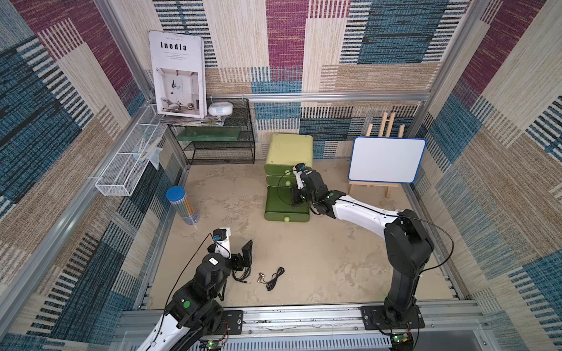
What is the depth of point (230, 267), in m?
0.659
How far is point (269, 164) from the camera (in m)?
0.915
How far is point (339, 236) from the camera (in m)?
0.947
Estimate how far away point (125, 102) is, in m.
0.812
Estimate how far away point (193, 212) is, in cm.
94.8
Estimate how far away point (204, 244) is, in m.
0.712
